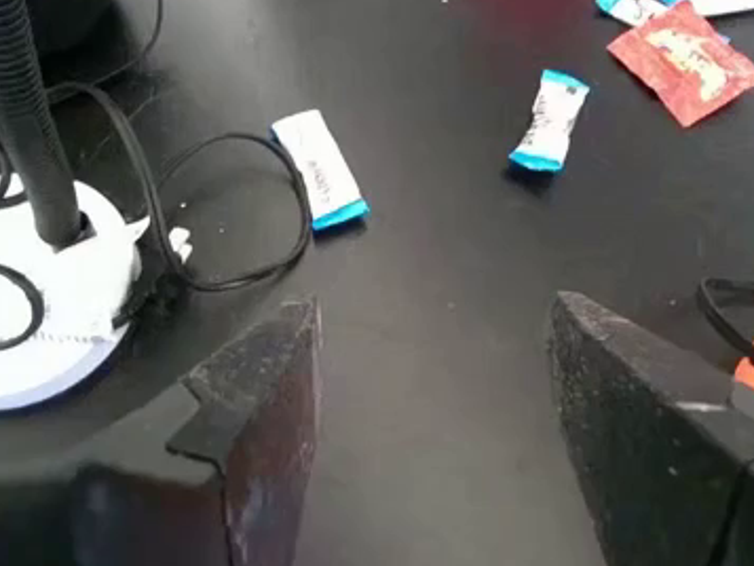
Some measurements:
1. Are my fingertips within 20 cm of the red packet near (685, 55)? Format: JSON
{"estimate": false}
